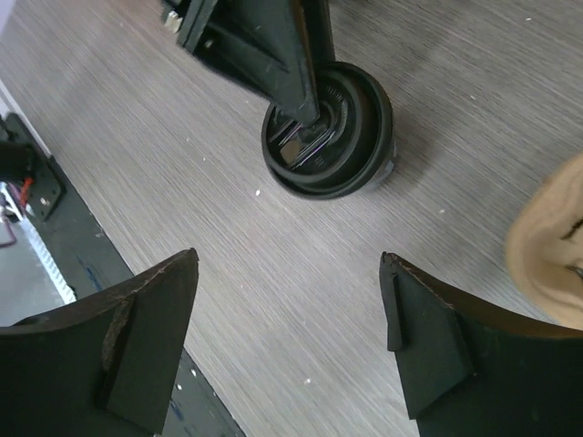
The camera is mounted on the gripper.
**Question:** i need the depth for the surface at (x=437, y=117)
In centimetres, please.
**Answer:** About 28.6 centimeters.

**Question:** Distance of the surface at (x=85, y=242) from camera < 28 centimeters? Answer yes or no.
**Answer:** No.

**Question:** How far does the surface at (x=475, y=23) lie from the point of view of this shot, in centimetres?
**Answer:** Roughly 27.6 centimeters from the viewpoint.

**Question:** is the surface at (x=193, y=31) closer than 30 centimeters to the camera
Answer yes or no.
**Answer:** Yes.

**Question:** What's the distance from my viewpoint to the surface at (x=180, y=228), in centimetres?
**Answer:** Approximately 40.5 centimeters.

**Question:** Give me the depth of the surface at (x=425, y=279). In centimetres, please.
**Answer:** The camera is 10.9 centimeters from the surface at (x=425, y=279).

